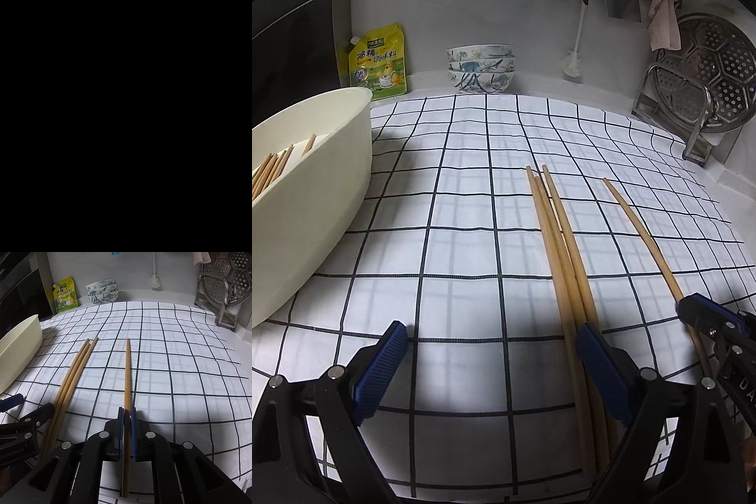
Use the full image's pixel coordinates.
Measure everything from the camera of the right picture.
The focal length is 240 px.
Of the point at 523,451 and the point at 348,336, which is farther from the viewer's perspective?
the point at 348,336

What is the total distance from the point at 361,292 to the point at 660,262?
0.22 meters

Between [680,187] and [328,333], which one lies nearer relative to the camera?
[328,333]

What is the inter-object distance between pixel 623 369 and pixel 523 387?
0.175ft

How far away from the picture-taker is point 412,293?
5.05 inches

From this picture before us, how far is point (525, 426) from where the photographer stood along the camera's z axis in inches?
3.60

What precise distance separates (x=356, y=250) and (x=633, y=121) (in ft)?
1.39

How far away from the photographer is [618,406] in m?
0.06

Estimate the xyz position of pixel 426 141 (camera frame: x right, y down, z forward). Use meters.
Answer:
(-0.086, -0.127, 0.239)

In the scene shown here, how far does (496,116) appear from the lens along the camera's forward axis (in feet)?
0.97

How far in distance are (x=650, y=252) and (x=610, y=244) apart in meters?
0.04

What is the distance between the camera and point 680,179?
10.70 inches

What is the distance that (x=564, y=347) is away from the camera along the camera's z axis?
0.391 feet

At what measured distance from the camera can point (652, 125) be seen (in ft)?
1.32

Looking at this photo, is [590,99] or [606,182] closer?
[606,182]

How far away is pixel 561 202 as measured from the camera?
7.60 inches

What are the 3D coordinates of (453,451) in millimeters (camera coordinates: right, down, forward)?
(-22, 92, 79)
